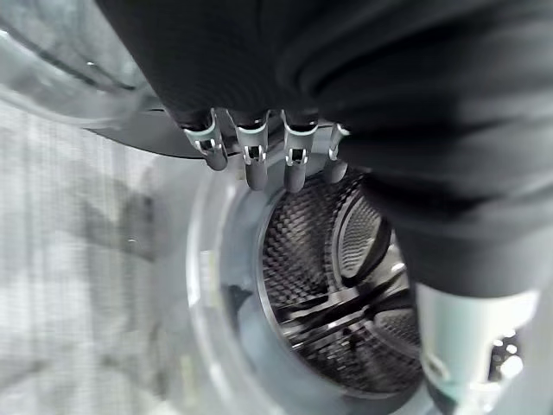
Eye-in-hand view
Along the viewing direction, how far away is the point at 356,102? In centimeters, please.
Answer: 6.1 cm
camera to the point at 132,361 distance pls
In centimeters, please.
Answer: 57.2 cm
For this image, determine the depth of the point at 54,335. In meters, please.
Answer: 0.485 m
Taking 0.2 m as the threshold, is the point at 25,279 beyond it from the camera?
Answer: yes
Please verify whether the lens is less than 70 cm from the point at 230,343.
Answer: yes
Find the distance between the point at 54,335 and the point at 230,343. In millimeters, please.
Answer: 333 mm
